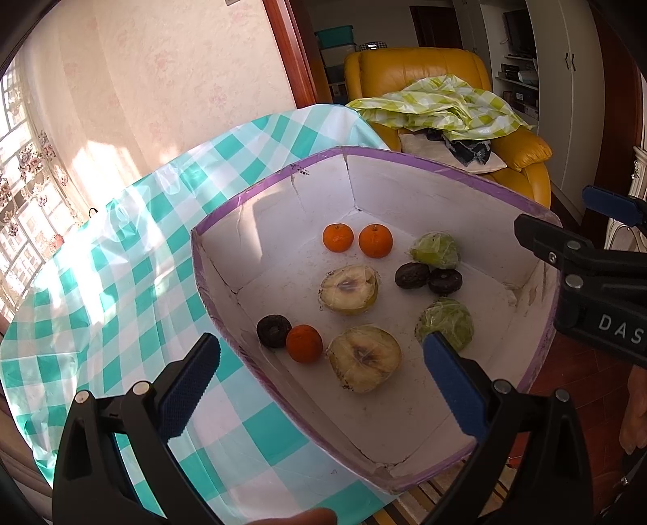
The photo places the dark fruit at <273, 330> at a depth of 10 inches.
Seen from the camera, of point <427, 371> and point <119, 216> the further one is point <119, 216>.
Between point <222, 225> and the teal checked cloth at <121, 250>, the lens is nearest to point <222, 225>.
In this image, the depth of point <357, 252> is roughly 13 inches.
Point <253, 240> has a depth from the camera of 13 inches.
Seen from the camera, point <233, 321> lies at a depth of 8 inches.
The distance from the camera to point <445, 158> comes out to 33 inches.
